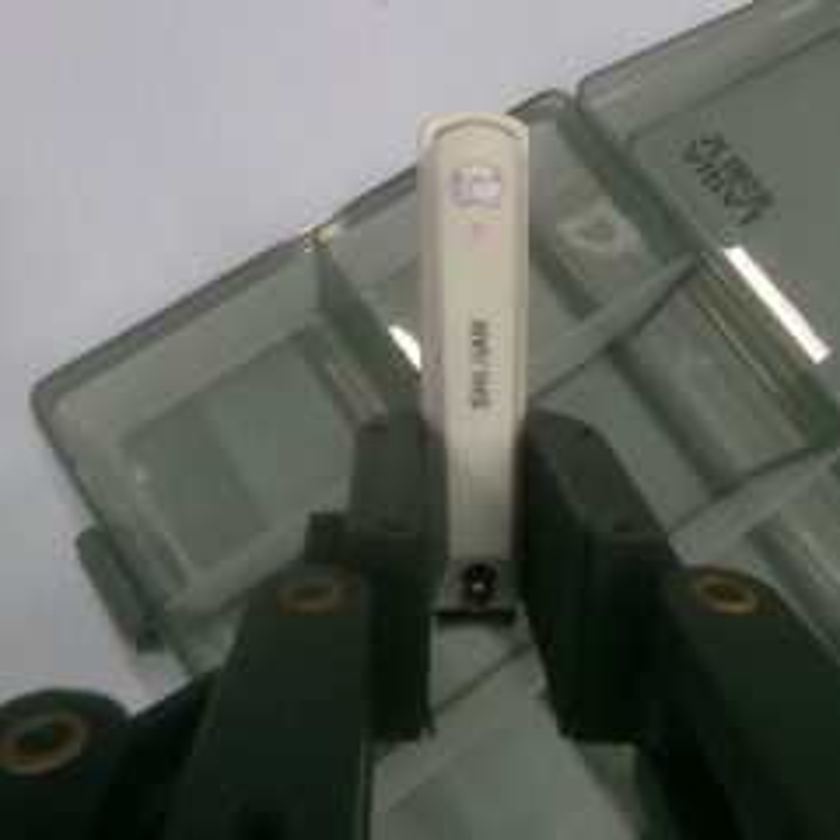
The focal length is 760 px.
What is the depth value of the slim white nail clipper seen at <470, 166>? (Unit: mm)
Looks like 84 millimeters.
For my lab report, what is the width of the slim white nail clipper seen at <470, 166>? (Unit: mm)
11 millimeters wide.
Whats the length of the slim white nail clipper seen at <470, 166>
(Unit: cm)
My estimate is 5.9 centimeters.
